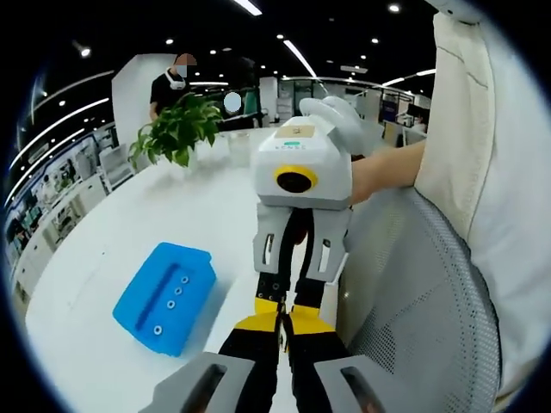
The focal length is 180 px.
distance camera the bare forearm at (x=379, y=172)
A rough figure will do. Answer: Close to 20 cm.
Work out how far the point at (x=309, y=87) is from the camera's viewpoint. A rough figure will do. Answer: Depth: 430 cm.
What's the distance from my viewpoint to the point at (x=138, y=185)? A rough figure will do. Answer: About 66 cm from the camera.
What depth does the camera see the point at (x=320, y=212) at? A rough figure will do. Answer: Close to 15 cm.
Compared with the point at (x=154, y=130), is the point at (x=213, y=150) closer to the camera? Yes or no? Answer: No
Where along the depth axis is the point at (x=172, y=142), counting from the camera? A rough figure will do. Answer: Maybe 50 cm.
